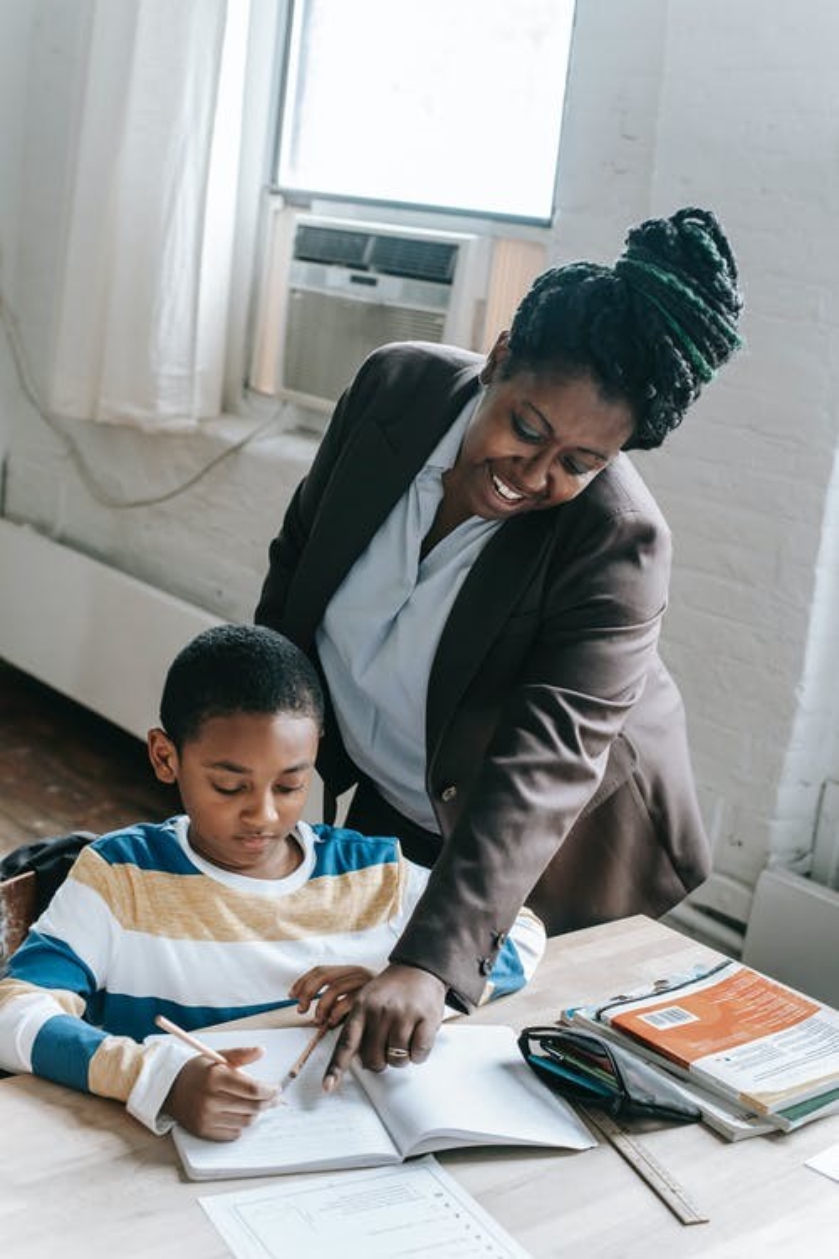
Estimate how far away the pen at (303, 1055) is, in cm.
132.4
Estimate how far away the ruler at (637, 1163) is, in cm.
127.5
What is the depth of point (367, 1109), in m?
1.287
